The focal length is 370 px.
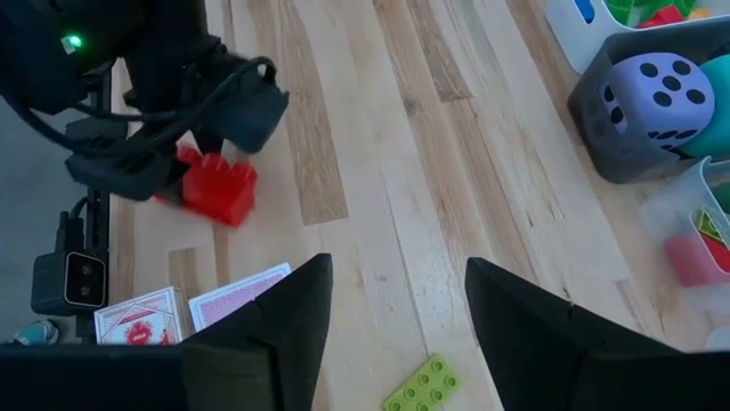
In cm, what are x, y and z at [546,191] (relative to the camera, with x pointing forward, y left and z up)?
(39.3, -19.3, 1.7)

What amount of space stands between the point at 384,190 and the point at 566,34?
0.303m

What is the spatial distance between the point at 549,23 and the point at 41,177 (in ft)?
5.072

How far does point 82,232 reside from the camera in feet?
1.089

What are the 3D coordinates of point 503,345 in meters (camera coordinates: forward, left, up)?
(0.082, -0.031, -0.031)

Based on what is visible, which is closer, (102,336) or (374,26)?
(102,336)

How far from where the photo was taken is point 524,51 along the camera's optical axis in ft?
1.508

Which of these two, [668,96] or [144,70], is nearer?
[144,70]

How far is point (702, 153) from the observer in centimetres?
38.1

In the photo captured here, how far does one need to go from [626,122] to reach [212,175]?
396mm

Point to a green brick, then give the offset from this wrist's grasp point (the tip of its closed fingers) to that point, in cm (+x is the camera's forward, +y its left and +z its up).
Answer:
(424,383), offset (20.9, -4.0, -13.3)

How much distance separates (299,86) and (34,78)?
27.9cm

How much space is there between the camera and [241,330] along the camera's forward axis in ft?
0.205

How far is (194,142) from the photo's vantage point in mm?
379

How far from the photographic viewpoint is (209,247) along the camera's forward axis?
0.355 m

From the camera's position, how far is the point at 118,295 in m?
0.335

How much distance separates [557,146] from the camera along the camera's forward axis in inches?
16.26

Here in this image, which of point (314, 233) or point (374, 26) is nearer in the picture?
point (314, 233)
